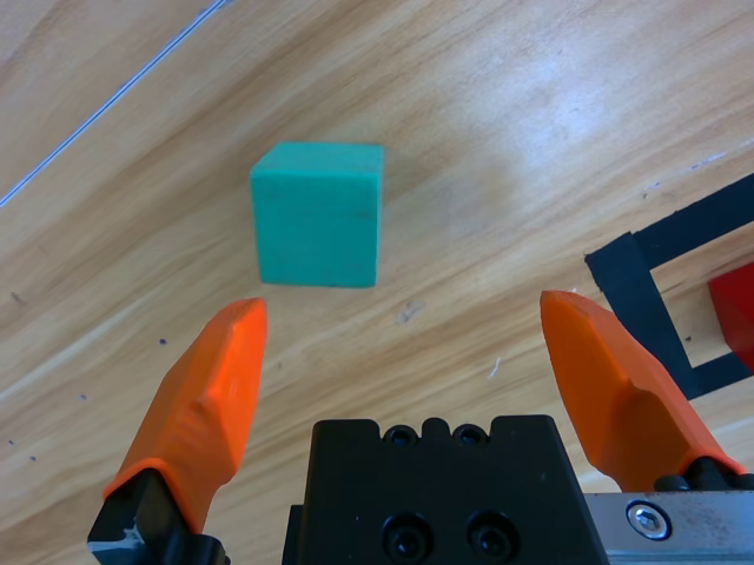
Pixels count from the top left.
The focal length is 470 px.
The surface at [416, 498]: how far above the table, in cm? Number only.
13.6
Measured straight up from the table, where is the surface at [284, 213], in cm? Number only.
4.1
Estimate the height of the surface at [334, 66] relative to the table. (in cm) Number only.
0.0
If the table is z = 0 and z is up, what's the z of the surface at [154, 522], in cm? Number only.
13.3
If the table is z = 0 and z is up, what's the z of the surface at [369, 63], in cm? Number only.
0.0
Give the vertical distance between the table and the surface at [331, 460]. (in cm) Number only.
12.9
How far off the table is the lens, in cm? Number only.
17.8
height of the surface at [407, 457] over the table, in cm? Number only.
12.8
